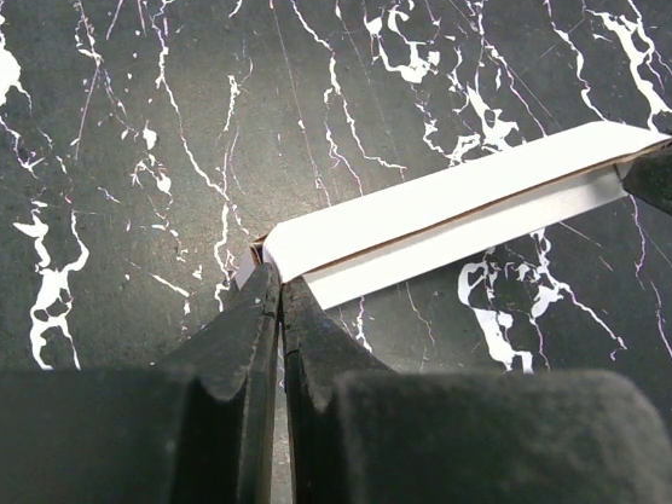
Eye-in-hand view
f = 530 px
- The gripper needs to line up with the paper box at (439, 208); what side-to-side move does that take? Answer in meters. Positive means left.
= -0.046
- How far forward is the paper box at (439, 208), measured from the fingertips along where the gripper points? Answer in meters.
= 0.017
